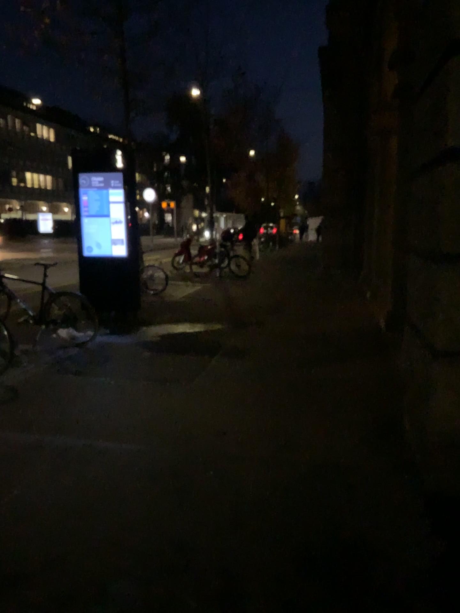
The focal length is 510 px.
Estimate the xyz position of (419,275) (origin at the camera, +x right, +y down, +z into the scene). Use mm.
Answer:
(1156, -148, 3123)

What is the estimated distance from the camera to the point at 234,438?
11.5 ft

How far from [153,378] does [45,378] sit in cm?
97

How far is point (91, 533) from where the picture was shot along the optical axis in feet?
7.83

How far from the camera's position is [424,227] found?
3.07m

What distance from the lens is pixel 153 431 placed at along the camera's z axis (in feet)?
11.8

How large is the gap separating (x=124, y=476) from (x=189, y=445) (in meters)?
0.56

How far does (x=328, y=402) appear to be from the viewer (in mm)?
4172

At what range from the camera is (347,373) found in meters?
4.80

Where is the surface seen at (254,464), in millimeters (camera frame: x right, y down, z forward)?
(151, 997, 3107)

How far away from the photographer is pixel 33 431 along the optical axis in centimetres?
354

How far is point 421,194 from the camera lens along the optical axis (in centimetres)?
300

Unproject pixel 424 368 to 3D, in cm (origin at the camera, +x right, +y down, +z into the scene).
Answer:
(111, 39, 293)

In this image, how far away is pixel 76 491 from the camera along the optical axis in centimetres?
276
